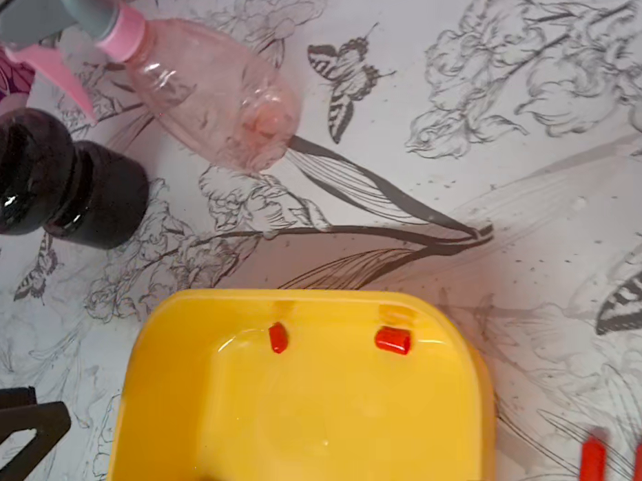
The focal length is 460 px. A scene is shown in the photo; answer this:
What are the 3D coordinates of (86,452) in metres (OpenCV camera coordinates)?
(-0.203, 0.177, 0.455)

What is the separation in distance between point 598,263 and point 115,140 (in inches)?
19.80

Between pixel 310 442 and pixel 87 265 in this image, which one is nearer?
pixel 310 442

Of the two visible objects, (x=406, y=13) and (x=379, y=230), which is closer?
(x=379, y=230)

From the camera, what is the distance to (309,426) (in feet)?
1.04

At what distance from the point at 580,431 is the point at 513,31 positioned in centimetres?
23.5

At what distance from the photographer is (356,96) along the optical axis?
14.31 inches

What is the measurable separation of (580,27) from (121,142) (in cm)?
46.4

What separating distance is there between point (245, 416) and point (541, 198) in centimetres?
25.1

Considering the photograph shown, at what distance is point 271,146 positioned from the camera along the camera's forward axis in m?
0.39

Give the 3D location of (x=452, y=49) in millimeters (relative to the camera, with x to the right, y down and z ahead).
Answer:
(95, -126, 321)

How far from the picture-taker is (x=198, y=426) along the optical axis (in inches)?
14.65

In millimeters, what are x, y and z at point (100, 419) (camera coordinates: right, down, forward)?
(-190, 150, 453)

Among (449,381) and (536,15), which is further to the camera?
(536,15)

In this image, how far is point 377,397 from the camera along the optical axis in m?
0.29

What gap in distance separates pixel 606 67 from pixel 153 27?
0.926 ft

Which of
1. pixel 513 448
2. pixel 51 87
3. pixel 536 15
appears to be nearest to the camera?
pixel 513 448

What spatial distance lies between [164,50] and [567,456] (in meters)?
0.33

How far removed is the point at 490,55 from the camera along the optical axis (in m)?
0.30

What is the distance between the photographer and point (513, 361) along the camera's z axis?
24.6 cm

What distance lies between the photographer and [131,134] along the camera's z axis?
0.54 m

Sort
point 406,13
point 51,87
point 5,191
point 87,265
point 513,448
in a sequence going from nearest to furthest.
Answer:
point 513,448 < point 406,13 < point 5,191 < point 87,265 < point 51,87

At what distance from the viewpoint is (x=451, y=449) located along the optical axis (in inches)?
10.01
